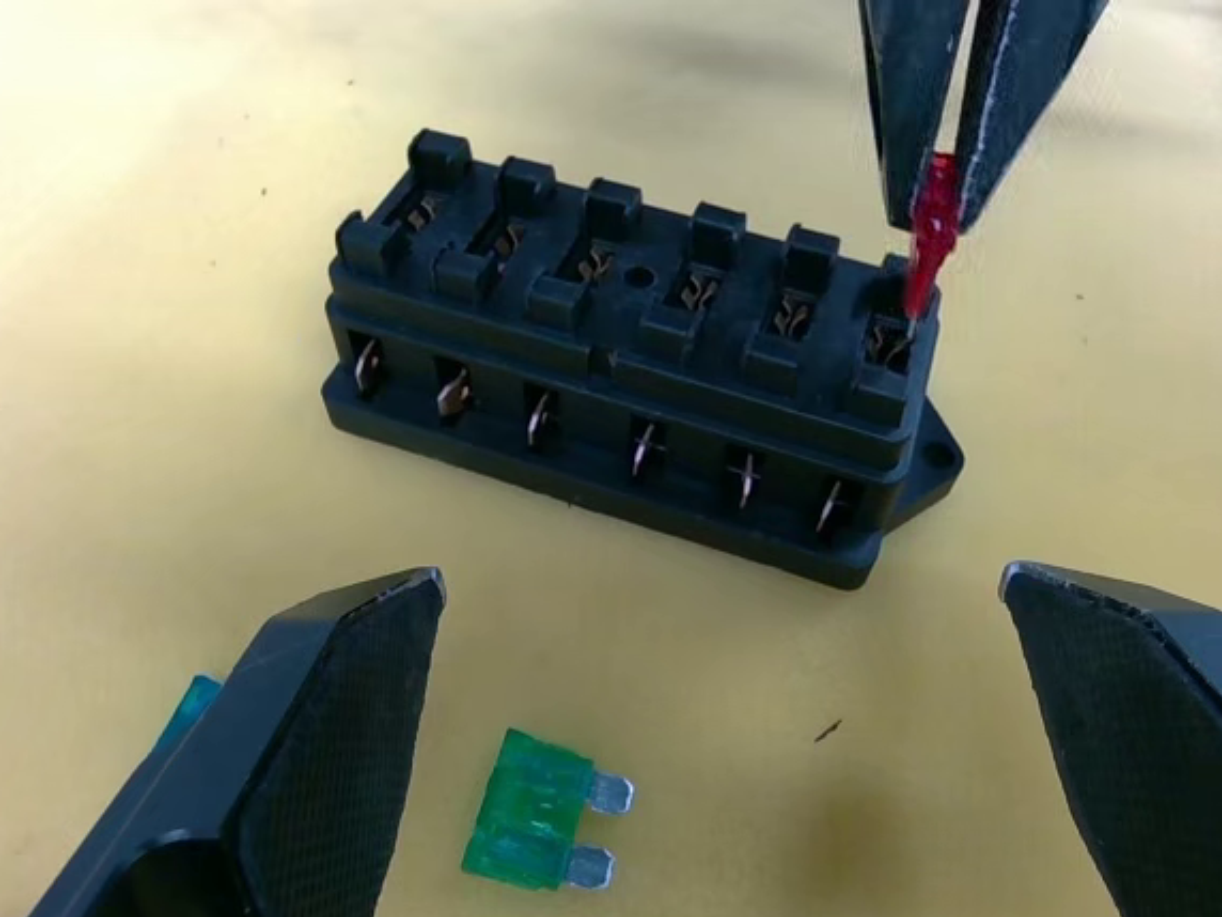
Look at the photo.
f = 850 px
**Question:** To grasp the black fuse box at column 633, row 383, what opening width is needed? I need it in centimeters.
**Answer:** 5.1

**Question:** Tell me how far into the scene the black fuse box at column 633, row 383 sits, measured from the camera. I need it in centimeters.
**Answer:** 12.7

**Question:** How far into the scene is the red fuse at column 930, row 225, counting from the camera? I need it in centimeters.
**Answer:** 10.2

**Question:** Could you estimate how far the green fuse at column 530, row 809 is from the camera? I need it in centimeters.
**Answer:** 10.6

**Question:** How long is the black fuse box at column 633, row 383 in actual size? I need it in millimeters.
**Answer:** 105

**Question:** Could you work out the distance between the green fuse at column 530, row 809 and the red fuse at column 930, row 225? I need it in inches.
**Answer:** 3.5

